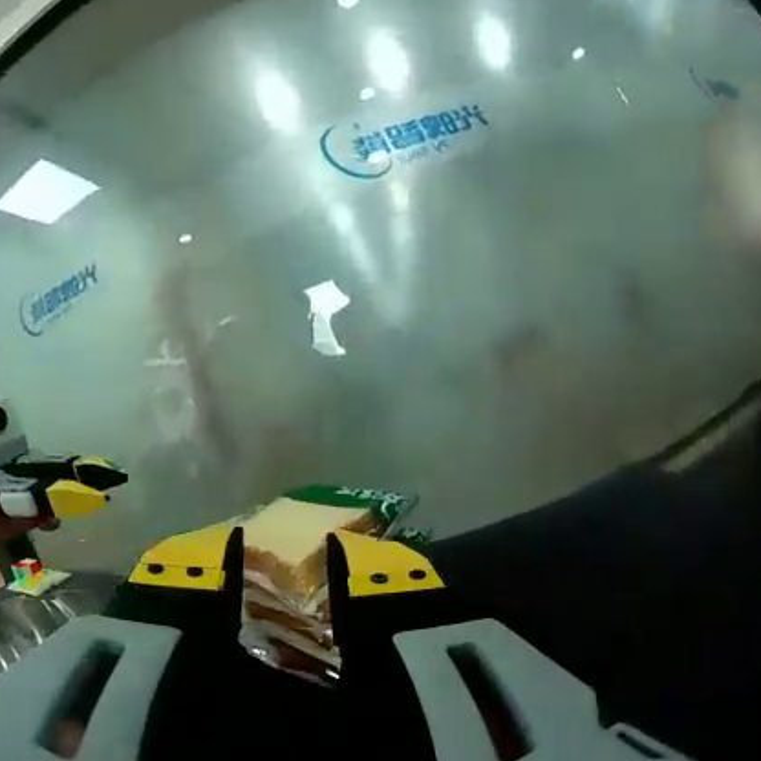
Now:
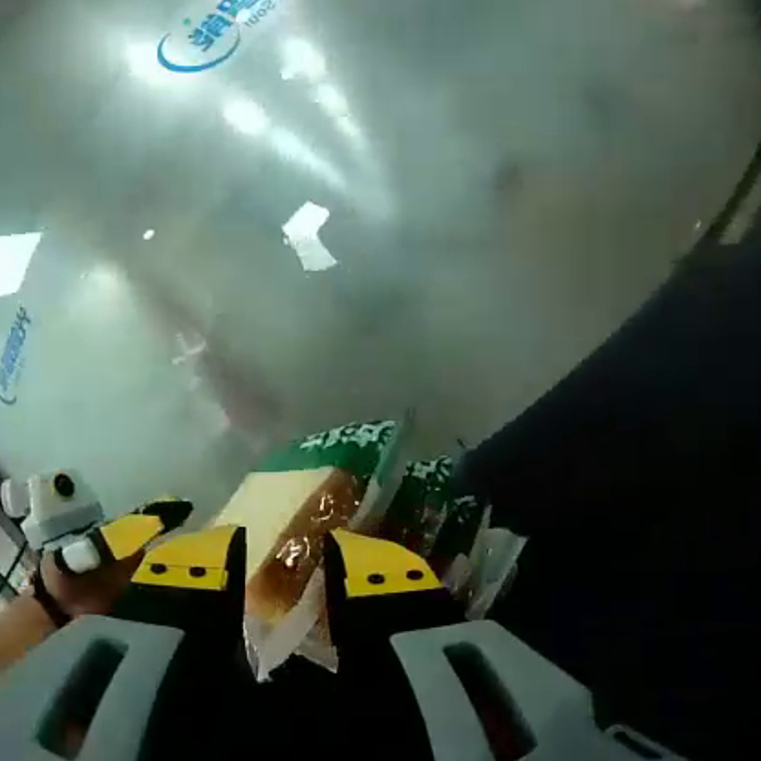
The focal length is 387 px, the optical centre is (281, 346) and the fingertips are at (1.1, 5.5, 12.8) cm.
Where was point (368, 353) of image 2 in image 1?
[336, 432]
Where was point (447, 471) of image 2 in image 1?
[422, 539]
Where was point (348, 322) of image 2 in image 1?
[329, 396]
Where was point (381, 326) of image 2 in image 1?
[355, 413]
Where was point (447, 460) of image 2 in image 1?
[424, 532]
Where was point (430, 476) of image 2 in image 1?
[413, 538]
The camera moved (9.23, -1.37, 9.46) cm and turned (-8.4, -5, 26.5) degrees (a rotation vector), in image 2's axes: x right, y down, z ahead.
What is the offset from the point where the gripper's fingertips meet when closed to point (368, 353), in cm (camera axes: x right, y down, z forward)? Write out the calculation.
Match in image 1: (336, 432)
Lens distortion: too large to triangulate
Depth ≈ 38.2 cm
Right of the camera ≈ 8.8 cm
Down from the camera ≈ 0.8 cm
Offset = (right, down, depth) - fingertips = (8.8, 0.8, 38.2) - (1.1, 5.5, 12.8) = (7.7, -4.7, 25.4) cm
Would the fingertips close on that exact spot? no
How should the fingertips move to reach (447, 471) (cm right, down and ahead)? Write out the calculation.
Match in image 1: (422, 539)
Lens distortion: too large to triangulate
Depth ≈ 15.4 cm
Right of the camera ≈ 7.3 cm
Down from the camera ≈ 5.5 cm
Offset = (right, down, depth) - fingertips = (7.3, 5.5, 15.4) - (1.1, 5.5, 12.8) = (6.2, 0.0, 2.6) cm
Would the fingertips close on that exact spot? no
